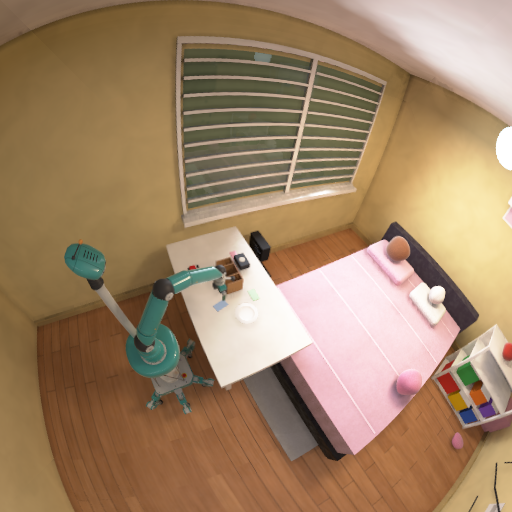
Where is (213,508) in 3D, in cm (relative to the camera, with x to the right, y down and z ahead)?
(-35.6, 211.3, 102.3)

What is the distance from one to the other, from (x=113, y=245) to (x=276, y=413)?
2.12 metres

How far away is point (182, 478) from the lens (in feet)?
3.90

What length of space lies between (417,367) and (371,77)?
2.88 metres

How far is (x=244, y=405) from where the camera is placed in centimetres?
175.0

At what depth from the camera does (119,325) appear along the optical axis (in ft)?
6.81

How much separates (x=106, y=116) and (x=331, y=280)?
231.5 centimetres

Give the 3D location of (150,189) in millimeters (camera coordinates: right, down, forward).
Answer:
(-842, -531, 1631)

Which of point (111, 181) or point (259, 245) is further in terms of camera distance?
point (259, 245)

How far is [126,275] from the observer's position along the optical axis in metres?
2.12

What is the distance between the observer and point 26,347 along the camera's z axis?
1.42 metres

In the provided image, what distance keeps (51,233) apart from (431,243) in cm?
418.5

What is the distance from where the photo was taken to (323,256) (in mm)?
3128

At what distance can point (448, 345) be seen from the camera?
168.2 centimetres

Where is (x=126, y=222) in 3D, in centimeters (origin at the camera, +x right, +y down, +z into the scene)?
(-110.7, -28.6, 171.6)

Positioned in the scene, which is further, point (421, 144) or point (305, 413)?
point (421, 144)

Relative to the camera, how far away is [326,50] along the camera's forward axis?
1.31 meters

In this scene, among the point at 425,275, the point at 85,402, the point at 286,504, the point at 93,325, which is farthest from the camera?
the point at 425,275

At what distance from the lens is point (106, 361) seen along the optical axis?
1.78 meters

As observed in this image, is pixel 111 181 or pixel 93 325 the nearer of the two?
pixel 111 181

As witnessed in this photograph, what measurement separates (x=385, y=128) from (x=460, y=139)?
1023mm

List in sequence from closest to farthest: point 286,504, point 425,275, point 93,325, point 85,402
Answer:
point 286,504 < point 85,402 < point 93,325 < point 425,275

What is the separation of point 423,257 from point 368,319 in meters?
1.16
